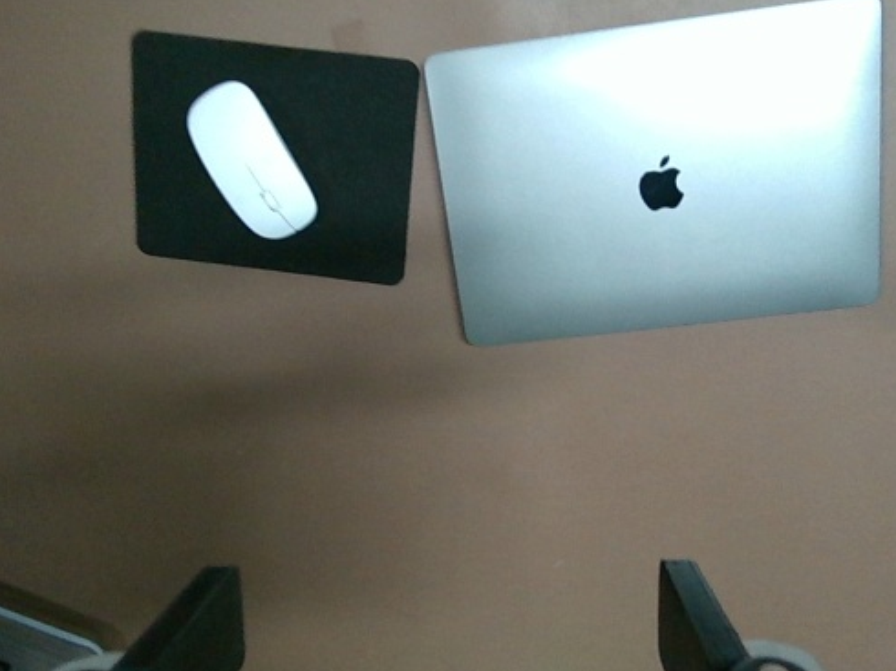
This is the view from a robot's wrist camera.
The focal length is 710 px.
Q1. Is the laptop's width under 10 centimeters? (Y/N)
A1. N

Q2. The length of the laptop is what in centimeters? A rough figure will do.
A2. About 30 centimeters

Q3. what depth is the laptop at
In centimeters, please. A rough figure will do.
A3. About 49 centimeters

